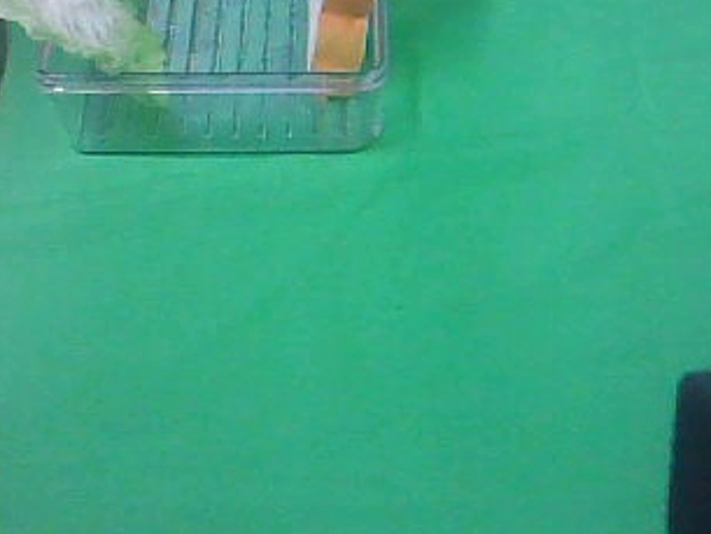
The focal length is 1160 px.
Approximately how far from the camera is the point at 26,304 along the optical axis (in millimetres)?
415

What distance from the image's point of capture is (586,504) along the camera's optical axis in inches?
14.72

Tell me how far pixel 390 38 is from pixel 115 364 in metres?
0.188

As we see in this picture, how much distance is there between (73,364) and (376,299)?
4.24 inches

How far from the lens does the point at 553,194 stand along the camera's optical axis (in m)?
0.444

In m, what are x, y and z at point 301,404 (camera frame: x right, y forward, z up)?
(-0.018, 0.393, -0.046)

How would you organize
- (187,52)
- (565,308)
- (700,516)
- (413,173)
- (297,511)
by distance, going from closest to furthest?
(700,516) < (297,511) < (565,308) < (413,173) < (187,52)

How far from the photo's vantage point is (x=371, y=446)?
38.5cm

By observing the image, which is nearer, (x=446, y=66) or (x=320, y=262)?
(x=320, y=262)

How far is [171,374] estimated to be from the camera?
15.71 inches

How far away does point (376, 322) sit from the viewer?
41.2 cm

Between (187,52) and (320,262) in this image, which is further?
(187,52)

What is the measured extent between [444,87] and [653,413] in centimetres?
16.0

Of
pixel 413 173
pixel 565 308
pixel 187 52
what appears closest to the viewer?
pixel 565 308

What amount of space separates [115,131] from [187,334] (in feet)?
0.309

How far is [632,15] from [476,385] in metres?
0.199

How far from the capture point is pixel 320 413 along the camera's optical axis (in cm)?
39.1

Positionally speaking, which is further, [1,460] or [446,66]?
[446,66]

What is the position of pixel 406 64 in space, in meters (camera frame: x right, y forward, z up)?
(0.022, 0.485, 0.085)

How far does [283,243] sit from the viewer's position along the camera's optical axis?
431mm

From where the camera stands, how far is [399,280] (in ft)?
1.384

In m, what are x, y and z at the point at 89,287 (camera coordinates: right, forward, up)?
(-0.096, 0.419, -0.008)
